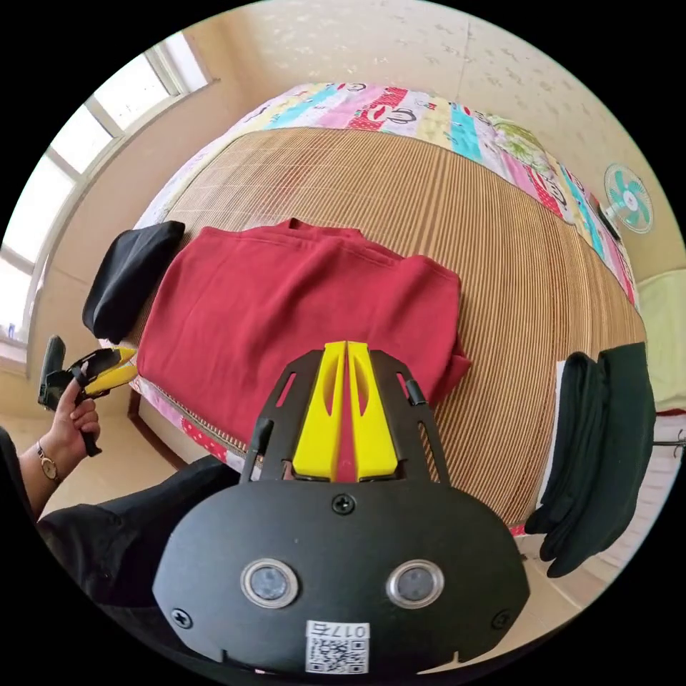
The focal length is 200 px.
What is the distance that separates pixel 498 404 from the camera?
18.8 centimetres

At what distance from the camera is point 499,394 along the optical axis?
0.623 ft

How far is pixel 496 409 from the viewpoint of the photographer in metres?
0.188

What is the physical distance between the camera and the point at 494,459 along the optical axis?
0.179m

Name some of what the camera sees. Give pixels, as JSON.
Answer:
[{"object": "black folded garment", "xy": [128, 279]}]

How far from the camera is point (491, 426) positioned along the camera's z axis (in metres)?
0.185
